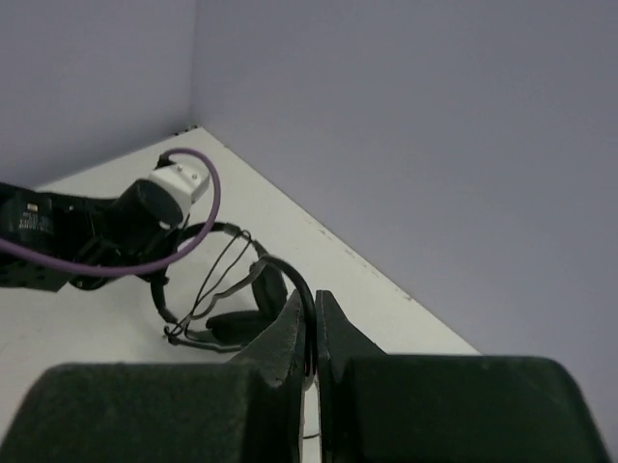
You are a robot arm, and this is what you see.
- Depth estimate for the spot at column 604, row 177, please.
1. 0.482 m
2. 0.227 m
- 1
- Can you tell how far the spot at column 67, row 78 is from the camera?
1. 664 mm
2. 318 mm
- 1
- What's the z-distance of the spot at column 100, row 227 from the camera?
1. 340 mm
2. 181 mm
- 1
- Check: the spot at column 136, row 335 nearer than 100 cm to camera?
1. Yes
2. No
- 1
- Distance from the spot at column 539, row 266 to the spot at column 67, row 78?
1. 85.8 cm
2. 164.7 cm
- 1
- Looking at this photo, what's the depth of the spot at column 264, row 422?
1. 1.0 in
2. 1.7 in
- 2
